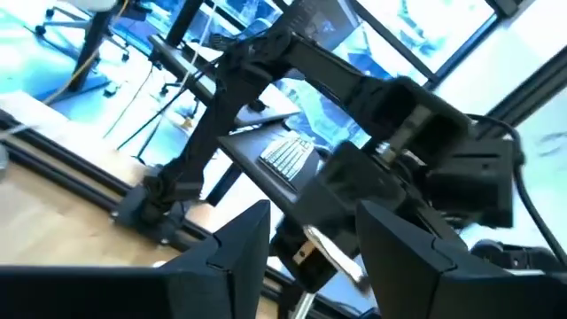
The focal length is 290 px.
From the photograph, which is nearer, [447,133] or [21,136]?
[447,133]

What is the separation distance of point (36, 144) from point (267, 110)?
0.739m

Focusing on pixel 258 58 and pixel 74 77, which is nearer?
pixel 258 58

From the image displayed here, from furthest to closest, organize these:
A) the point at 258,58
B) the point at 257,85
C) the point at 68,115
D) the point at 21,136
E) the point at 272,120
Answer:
the point at 68,115
the point at 272,120
the point at 21,136
the point at 257,85
the point at 258,58

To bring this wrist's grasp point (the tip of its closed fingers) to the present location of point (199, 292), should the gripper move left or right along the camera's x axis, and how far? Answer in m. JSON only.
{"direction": "left", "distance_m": 0.023}

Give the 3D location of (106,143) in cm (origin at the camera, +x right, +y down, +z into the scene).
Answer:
(-42.5, -4.3, 67.4)

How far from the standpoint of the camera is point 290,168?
3.354 feet

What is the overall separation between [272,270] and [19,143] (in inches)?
23.05

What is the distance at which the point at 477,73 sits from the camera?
9.667 ft

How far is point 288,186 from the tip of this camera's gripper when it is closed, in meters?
0.847

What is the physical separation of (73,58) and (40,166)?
7.670ft

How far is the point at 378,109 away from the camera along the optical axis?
20.5 centimetres

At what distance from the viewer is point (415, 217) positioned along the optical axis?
0.714ft

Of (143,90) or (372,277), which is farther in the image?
(143,90)

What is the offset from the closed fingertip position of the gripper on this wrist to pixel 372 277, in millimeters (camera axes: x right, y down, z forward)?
(17, 17, -20)

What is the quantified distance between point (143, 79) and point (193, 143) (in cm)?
266.5

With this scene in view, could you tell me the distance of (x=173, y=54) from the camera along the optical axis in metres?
0.964

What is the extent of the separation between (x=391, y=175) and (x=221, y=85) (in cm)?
34.2

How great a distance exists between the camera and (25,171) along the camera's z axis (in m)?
0.519

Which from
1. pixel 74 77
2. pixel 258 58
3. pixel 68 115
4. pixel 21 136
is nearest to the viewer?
pixel 258 58

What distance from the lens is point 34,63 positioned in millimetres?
1981

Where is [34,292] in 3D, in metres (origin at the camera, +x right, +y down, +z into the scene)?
(-0.032, 0.016, 0.036)

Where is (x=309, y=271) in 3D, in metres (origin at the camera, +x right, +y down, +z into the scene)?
(0.021, 0.096, 0.251)

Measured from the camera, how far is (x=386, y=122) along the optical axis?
206mm

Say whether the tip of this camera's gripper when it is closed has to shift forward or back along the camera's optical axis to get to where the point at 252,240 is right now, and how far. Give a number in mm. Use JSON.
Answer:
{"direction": "back", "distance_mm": 35}

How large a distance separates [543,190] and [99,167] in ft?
10.964

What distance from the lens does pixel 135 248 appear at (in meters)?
0.548
